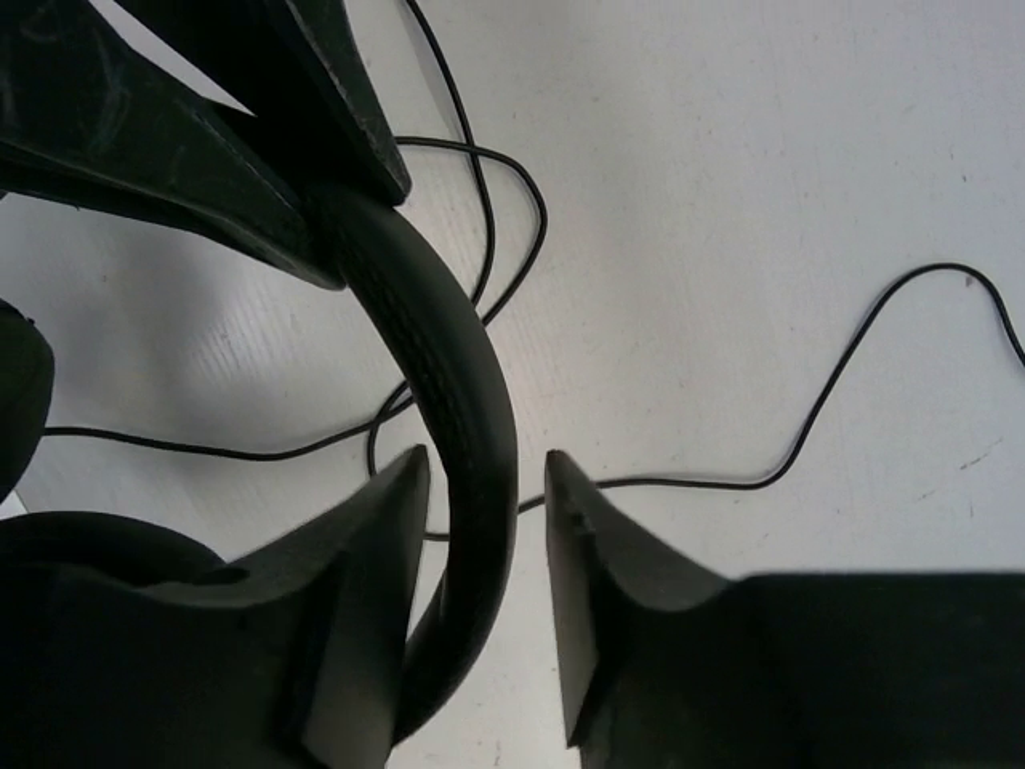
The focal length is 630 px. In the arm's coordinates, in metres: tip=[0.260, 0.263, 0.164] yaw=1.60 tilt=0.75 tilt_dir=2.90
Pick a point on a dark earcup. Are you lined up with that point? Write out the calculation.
Dark earcup: at (140, 553)
Spot straight below the gripper: (486, 463)
Error right in the image: about -0.088 m
Error up in the image: about -0.030 m
Image right, in the arm's axes = (cos(yaw), sin(yaw)) = (cos(1.60), sin(1.60)) = (-0.029, 1.000)
Image up, in the arm's axes = (-sin(yaw), cos(yaw)) = (-1.000, -0.029)
Move = error right * image right + error up * image up = -0.088 * (-0.029, 1.000) + (-0.030) * (-1.000, -0.029) = (0.033, -0.087) m
Target = tip + move = (0.260, 0.263) + (0.033, -0.087) = (0.293, 0.176) m
Length of the move = sqrt(0.033^2 + (-0.087)^2) = 0.093 m
Lined up (within 0.02 m)? 0.093 >= 0.02, so no
